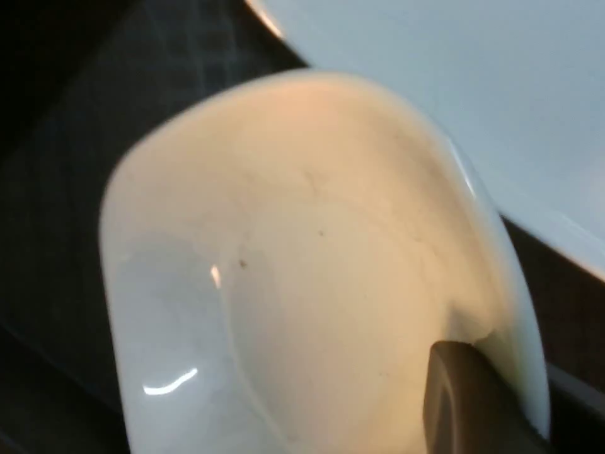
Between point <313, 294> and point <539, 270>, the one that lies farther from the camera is point <539, 270>.
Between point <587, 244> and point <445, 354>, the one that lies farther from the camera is point <587, 244>.
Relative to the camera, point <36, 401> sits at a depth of 6 inches.
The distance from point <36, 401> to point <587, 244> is 7 inches.
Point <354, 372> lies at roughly 6 inches from the camera.
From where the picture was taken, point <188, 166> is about 6 inches away.
